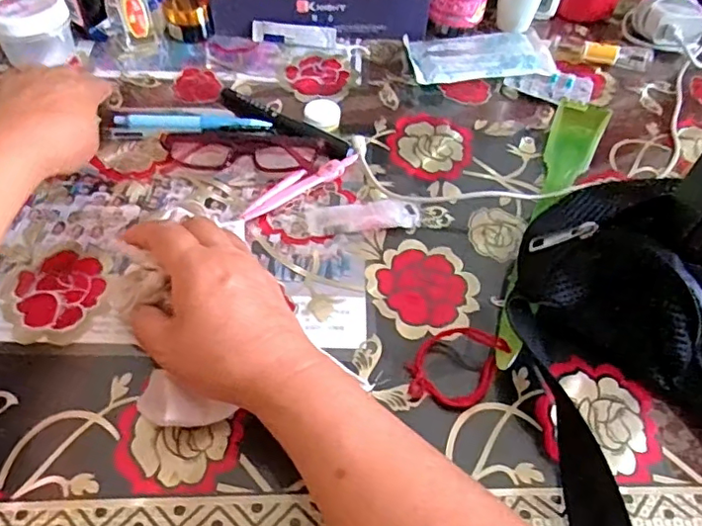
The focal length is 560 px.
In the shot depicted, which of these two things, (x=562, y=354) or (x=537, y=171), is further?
(x=537, y=171)

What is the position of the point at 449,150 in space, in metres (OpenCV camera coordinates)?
(0.083, -0.095, 0.478)

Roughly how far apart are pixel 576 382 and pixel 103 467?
284 mm

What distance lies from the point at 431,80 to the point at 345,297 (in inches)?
9.66

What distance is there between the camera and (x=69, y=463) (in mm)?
311

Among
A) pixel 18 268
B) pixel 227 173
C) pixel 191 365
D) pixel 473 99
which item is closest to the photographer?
pixel 191 365

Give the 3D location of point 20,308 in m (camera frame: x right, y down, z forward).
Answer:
(-0.217, 0.030, 0.370)

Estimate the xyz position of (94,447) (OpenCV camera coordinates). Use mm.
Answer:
(-144, 104, 317)

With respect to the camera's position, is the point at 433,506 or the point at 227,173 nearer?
the point at 433,506

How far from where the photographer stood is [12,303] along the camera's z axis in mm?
372

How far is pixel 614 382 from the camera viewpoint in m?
0.353

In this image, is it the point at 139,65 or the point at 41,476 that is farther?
the point at 139,65

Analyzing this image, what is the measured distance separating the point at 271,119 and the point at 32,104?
0.596 ft

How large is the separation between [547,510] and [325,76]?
406mm

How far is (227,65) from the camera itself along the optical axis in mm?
541

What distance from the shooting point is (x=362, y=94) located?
51.7 centimetres

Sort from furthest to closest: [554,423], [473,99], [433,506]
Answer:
1. [473,99]
2. [554,423]
3. [433,506]

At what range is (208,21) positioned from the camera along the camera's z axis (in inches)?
21.89

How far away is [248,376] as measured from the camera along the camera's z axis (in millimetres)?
279

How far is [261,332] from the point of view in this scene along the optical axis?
0.286 m

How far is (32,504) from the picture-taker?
0.299 m

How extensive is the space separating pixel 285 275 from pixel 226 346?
11.7 centimetres

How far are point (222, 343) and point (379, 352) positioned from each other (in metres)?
0.114
